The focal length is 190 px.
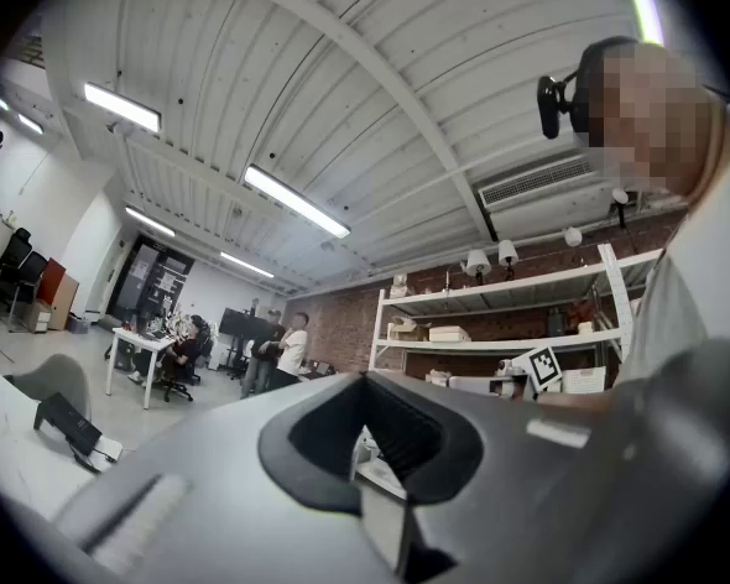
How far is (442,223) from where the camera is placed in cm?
216.6

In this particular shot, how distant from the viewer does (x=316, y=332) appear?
13.132 feet

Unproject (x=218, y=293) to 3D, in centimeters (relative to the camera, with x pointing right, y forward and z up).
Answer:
(-405.6, 436.9, -9.4)

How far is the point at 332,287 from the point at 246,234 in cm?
205.7

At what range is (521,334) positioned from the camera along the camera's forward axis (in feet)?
4.87

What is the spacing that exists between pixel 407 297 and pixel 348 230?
96.2 centimetres

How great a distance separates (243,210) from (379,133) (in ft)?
7.66

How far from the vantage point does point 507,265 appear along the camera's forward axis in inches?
53.16

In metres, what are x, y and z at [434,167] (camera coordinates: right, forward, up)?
(0.663, 1.486, 1.155)

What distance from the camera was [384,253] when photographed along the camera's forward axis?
9.941 ft

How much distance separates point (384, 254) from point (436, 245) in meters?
0.86

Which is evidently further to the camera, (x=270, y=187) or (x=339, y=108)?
(x=270, y=187)

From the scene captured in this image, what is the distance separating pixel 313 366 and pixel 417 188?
338.0cm

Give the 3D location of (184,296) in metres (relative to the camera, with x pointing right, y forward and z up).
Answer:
(-4.674, 3.708, -0.174)

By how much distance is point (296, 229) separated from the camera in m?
2.44

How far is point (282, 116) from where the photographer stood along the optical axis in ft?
3.77

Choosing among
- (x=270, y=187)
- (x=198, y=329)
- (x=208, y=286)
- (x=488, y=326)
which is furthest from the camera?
(x=208, y=286)

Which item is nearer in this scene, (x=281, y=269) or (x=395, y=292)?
(x=395, y=292)

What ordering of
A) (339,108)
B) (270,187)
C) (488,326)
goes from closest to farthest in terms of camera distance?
1. (339,108)
2. (270,187)
3. (488,326)

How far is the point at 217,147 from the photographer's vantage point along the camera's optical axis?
1375 millimetres

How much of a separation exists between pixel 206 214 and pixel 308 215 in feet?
8.01

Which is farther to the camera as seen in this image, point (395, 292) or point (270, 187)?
point (395, 292)

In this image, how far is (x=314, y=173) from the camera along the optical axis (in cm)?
173.5
